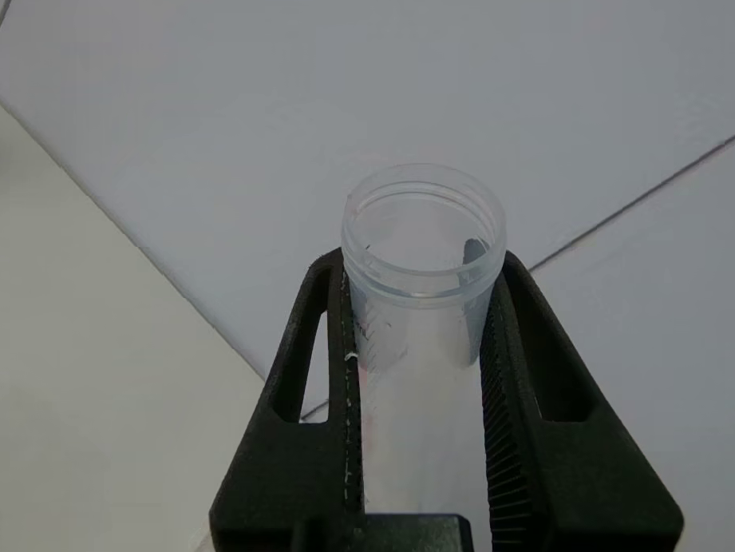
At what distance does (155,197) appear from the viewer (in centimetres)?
42.5

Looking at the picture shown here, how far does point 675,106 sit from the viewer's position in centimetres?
28.8

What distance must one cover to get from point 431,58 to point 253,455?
278 millimetres

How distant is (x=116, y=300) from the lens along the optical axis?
39.9 cm

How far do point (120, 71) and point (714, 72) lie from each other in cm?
38.7

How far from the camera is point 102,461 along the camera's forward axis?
324mm

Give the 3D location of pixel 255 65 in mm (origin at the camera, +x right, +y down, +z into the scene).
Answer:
(-75, -141, 353)

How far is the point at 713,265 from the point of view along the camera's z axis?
1.034 feet

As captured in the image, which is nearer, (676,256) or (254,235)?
(676,256)

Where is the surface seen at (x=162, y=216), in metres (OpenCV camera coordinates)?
(-0.169, -0.049, 0.430)

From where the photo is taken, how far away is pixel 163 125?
39.4 cm

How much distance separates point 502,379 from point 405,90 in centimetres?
25.0

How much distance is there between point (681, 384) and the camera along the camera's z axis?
352mm

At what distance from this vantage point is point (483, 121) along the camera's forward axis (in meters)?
0.322

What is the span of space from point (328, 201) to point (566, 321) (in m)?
0.188

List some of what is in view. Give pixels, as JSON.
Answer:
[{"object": "empty clear test tube", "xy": [423, 262]}]

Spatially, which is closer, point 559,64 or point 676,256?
point 559,64

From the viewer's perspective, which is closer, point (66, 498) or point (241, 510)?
point (241, 510)
